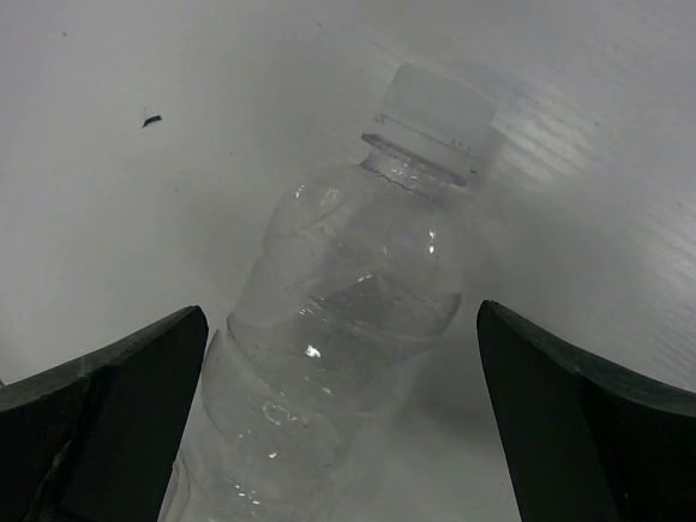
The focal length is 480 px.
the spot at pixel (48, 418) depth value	0.076 m
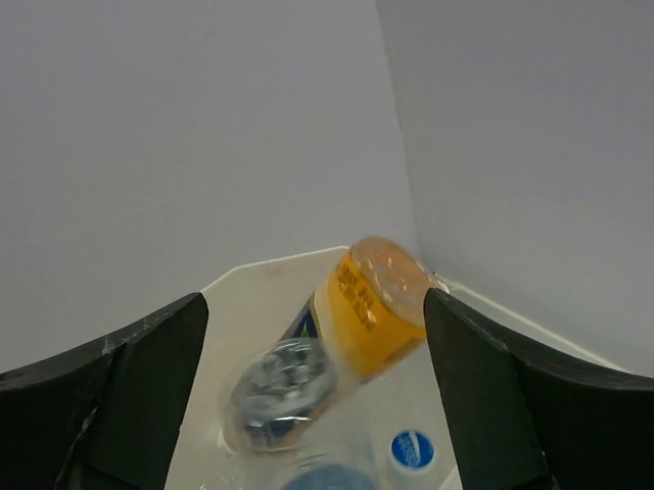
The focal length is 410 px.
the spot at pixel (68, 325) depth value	0.424 m
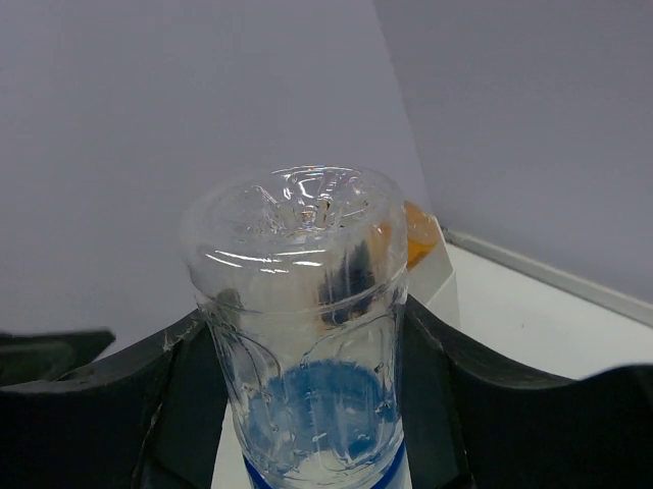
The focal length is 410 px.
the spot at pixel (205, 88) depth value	0.546 m
